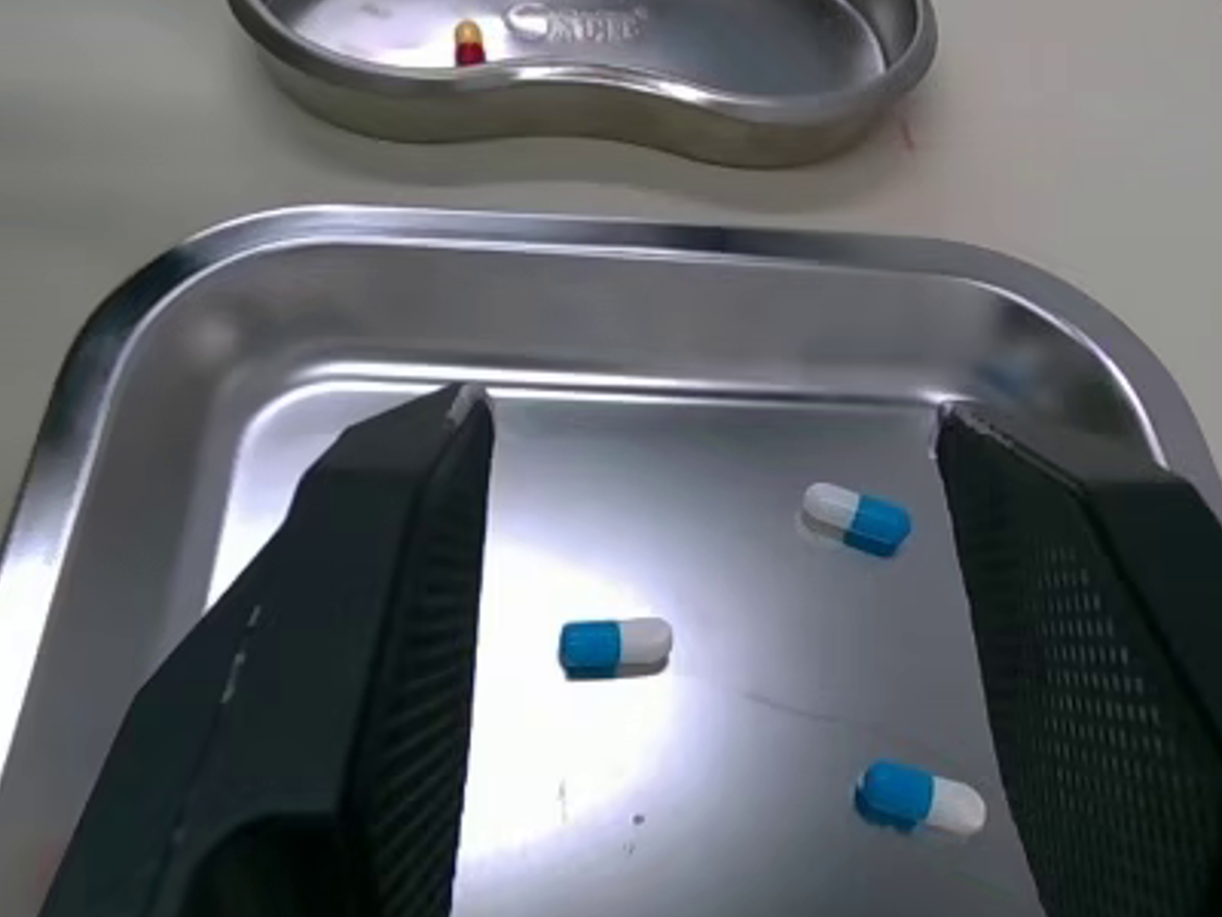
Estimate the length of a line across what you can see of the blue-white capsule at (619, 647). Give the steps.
True span ≈ 2.0 cm
Endpoints: (560, 651), (669, 645)
Span in the image = √((669 - 560)² + (651 - 645)²) = 109 px
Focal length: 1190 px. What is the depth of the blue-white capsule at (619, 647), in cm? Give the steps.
Distance = focal length × true span / span in the image = 1190 × 2.0 / 109 = 21.8 cm
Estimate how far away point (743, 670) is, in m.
0.21
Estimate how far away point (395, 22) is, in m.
0.31
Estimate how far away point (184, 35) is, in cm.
30.1
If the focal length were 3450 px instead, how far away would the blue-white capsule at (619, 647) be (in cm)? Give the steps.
Distance = focal length × true span / span in the image = 3450 × 2.0 / 109 = 63.3 cm
